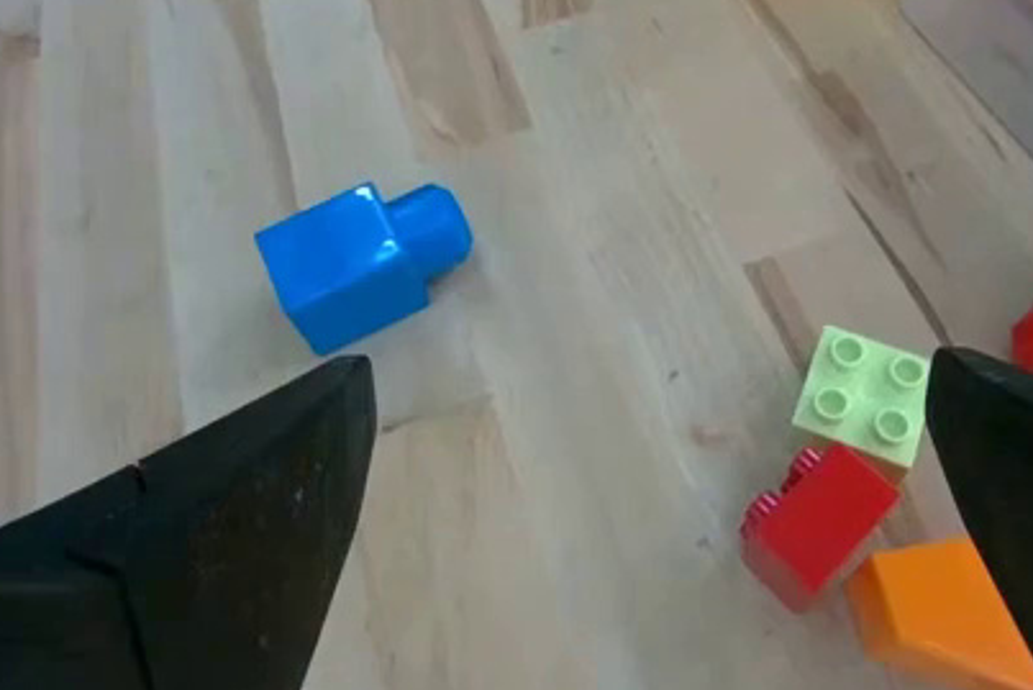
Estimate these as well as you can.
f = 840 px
Operator: I'd like the distance from the camera to the blue block located at 355,252.
Robot: The blue block located at 355,252 appears at a camera distance of 24.0cm.
Operator: How much jaw opening does the blue block located at 355,252 require?
Robot: The true width of the blue block located at 355,252 is 5.7cm.
